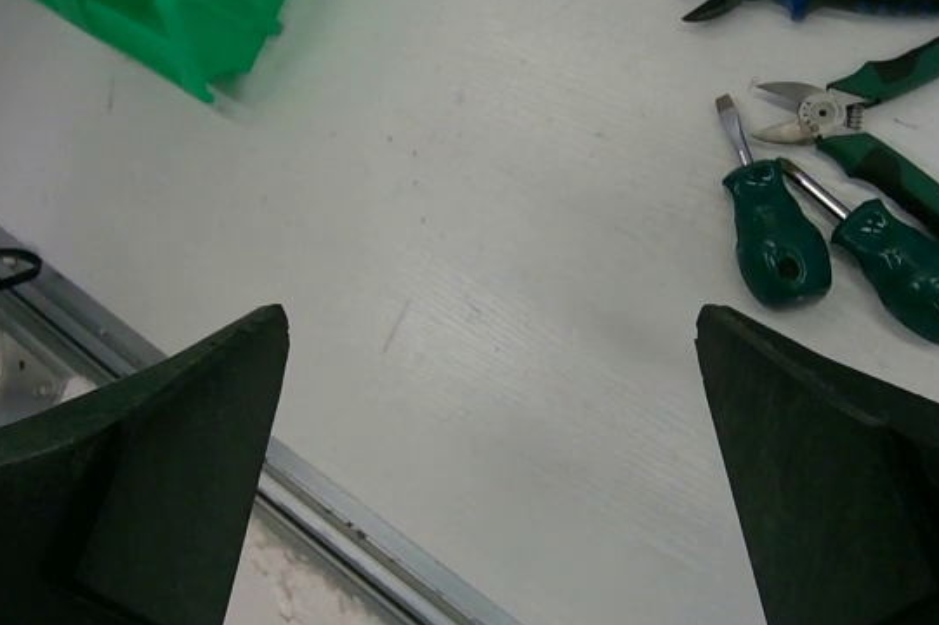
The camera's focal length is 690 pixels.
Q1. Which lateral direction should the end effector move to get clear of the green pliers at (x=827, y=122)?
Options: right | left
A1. left

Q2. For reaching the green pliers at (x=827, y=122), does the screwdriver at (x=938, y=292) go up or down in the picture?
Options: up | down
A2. up

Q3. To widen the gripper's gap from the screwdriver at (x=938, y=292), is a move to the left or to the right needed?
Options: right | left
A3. left

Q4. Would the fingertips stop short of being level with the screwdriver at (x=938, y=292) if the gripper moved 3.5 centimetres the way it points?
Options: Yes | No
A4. Yes

